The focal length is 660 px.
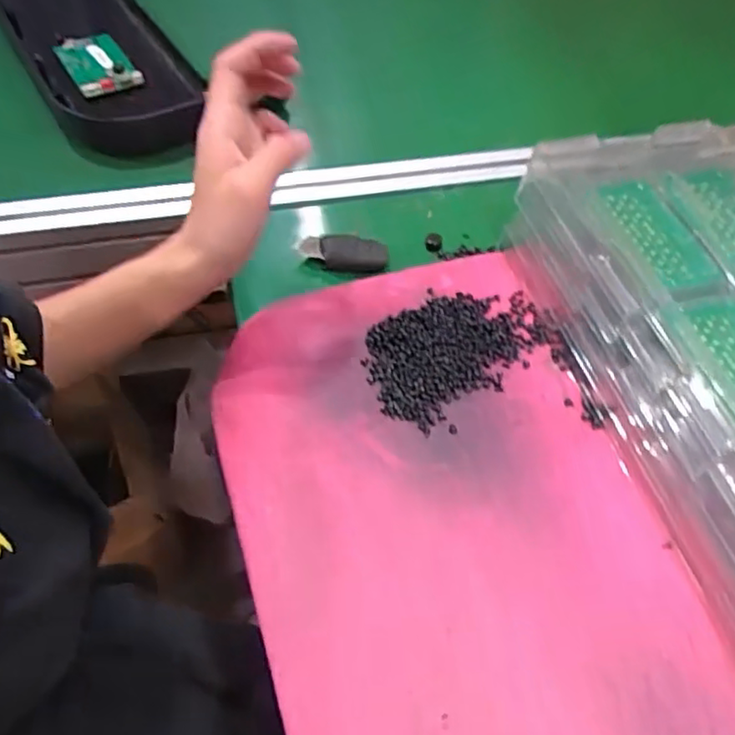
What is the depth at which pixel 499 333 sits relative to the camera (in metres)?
0.486

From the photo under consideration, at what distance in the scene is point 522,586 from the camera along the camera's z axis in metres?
0.379

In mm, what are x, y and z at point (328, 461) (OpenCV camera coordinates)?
(-25, 61, 425)

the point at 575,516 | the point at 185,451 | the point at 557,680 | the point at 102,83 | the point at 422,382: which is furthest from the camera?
the point at 185,451

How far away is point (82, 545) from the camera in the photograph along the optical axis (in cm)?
37.2

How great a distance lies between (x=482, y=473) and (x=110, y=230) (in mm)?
385

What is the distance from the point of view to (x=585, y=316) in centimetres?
45.6

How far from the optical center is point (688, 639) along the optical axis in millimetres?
367

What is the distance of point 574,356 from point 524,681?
22.1 centimetres

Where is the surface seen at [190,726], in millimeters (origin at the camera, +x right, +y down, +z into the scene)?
(-124, 251, 462)

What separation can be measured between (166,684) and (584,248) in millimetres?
421

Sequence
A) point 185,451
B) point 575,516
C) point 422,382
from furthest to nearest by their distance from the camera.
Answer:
point 185,451
point 422,382
point 575,516

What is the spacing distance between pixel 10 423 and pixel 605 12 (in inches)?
49.42

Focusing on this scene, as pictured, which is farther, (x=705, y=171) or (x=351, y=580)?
(x=705, y=171)

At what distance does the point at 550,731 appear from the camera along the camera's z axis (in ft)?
1.109

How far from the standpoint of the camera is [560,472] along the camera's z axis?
16.80 inches

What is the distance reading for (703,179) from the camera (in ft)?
1.627

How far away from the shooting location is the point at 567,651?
36.1 cm

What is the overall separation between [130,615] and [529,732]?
321mm

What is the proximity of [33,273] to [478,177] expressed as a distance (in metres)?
0.417

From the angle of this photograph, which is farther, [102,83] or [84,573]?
[102,83]

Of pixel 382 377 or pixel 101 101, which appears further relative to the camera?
pixel 101 101

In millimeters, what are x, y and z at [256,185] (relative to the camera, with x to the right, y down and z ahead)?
(-65, -106, 385)
